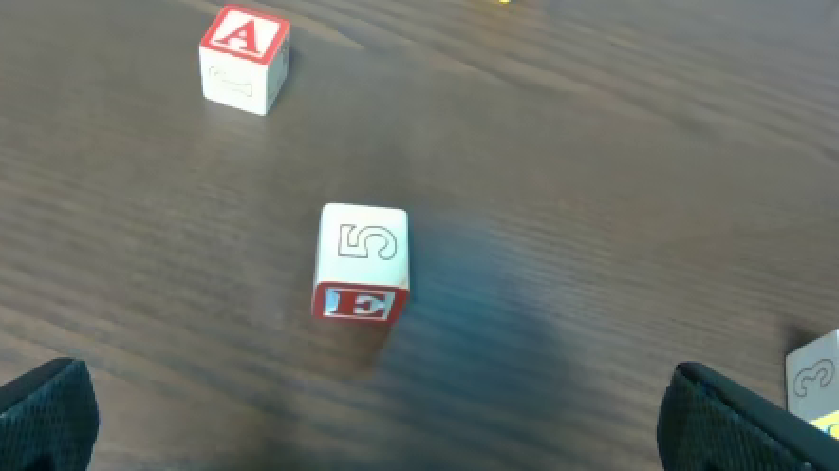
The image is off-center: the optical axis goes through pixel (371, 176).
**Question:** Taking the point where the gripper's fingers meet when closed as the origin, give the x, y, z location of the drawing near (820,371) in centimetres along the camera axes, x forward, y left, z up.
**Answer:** (12.0, -15.9, -3.5)

